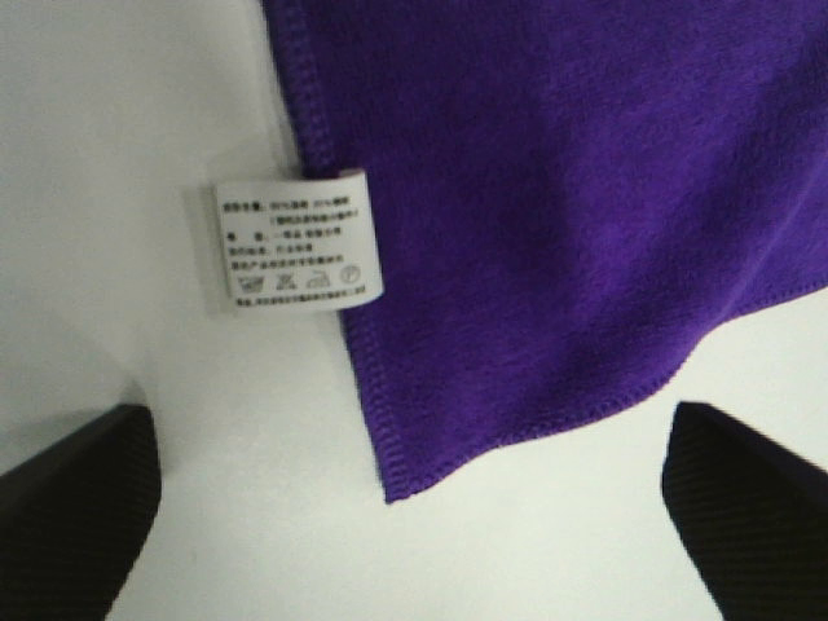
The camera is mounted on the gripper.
The hand-frame displacement from the fingertips to the towel at column 599, row 174 is 4 centimetres right, 4 centimetres up and 4 centimetres forward.
